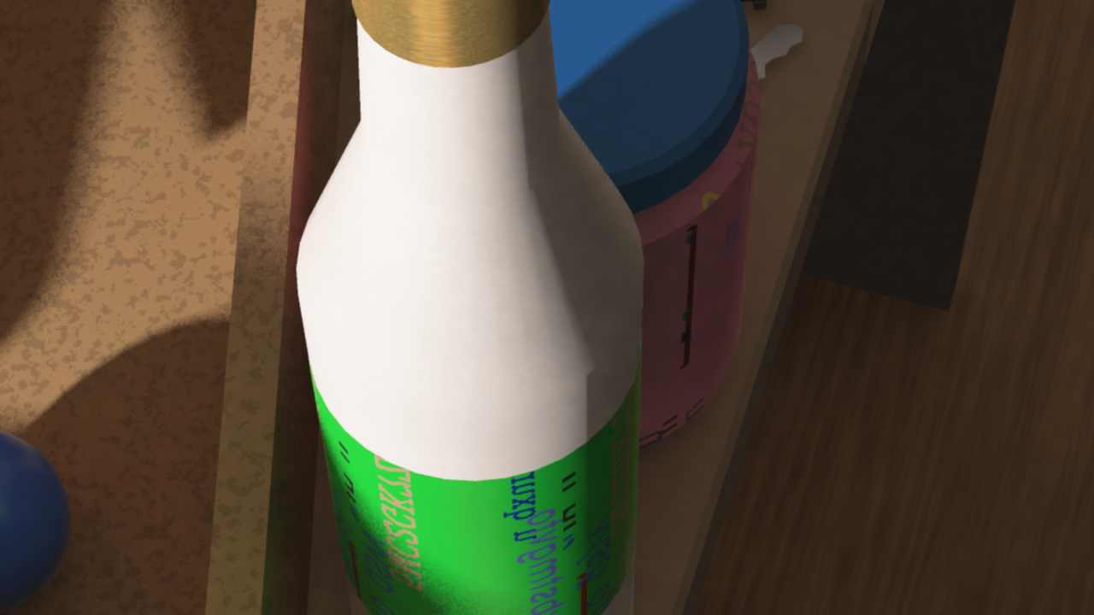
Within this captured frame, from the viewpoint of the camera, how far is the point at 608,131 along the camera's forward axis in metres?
0.527

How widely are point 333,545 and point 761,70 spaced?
160 millimetres

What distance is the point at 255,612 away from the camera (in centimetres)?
51.1

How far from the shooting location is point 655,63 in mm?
536

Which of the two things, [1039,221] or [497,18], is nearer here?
[497,18]

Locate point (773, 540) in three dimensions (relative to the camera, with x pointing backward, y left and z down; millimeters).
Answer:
(-1547, -127, 131)

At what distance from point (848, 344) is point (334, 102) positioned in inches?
38.96

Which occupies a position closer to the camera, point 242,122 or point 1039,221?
point 242,122

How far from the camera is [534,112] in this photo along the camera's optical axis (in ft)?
1.388

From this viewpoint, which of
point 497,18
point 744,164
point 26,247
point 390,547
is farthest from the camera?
point 26,247

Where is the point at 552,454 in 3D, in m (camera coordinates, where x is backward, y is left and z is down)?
(-0.479, -0.001, 0.026)

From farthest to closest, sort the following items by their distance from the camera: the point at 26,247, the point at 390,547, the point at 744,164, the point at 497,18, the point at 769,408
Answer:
the point at 769,408, the point at 26,247, the point at 744,164, the point at 390,547, the point at 497,18

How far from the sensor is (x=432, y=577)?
1.689 feet

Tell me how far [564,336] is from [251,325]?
10.7 centimetres

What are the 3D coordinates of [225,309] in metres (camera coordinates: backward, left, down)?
(-0.631, 0.074, 0.000)

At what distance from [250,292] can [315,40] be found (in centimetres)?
8.3

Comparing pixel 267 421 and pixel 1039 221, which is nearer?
pixel 267 421

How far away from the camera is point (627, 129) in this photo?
52.8cm

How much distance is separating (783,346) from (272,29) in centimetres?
105.3

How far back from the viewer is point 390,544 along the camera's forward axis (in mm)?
511

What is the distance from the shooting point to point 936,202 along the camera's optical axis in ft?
5.051

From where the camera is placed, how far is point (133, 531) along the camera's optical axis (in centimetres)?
60.1

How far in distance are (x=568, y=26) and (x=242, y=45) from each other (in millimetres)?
153
